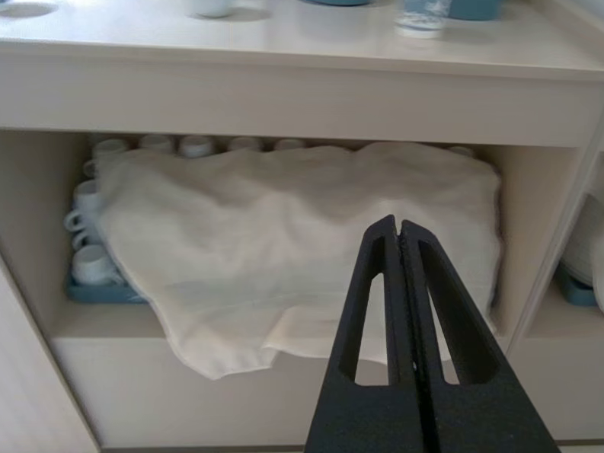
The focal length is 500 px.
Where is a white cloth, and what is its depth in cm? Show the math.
Location: (234, 226)
Edge pixels: (297, 150), (303, 355)
Size in pixels = √((303 − 297)² + (355 − 150)²) = 205 px
Real size ≈ 36.9 cm
Distance = focal length × real size ÷ size in pixels = 500 × 36.9 ÷ 205 = 90.0 cm
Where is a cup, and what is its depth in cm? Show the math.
Location: (92, 264)
Edge pixels: (98, 244), (98, 285)
Size in pixels = 285 − 244 = 41 px
Real size ≈ 7.2 cm
Distance = focal length × real size ÷ size in pixels = 500 × 7.2 ÷ 41 = 87.8 cm
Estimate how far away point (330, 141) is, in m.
0.97
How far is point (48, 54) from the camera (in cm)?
53.8
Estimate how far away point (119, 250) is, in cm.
83.4
